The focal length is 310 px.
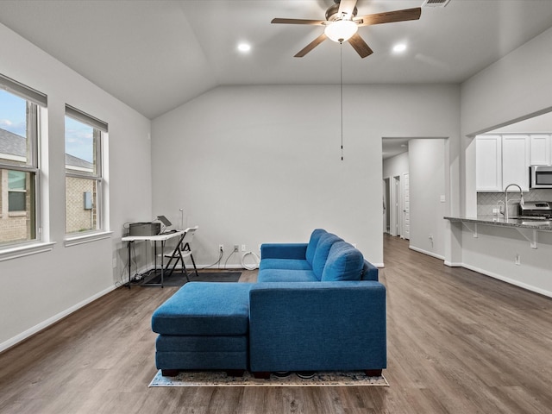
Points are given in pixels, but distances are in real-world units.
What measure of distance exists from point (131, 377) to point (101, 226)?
8.57 feet

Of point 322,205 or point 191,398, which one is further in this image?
point 322,205

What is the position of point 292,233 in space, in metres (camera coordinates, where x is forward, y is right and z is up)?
(5.39, 0.29, -0.46)

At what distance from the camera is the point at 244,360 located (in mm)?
1999

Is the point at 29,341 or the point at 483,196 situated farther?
the point at 483,196

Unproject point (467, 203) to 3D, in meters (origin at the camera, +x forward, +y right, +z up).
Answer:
(5.20, 3.22, 0.07)

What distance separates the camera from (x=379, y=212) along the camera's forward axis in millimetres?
5367

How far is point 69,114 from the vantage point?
3402mm

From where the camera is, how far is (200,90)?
5.24m

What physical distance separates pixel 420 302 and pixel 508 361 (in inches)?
51.7

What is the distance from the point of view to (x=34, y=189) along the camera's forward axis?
296 centimetres

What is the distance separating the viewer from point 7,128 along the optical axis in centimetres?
265

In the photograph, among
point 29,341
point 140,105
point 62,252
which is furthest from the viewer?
point 140,105

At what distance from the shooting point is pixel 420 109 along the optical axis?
536cm

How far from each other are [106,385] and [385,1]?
4.02m

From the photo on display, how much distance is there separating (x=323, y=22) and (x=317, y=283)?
92.4 inches

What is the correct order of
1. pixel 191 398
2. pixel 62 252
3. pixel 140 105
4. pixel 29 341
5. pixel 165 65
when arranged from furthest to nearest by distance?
1. pixel 140 105
2. pixel 165 65
3. pixel 62 252
4. pixel 29 341
5. pixel 191 398

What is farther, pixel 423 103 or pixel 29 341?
pixel 423 103

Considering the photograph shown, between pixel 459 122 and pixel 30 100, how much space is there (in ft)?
19.7

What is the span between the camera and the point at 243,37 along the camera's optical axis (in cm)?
379

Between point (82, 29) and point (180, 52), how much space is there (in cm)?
122

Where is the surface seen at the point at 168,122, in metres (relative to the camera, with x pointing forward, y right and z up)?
(5.43, -1.88, 1.48)

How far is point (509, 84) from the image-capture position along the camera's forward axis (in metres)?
4.22
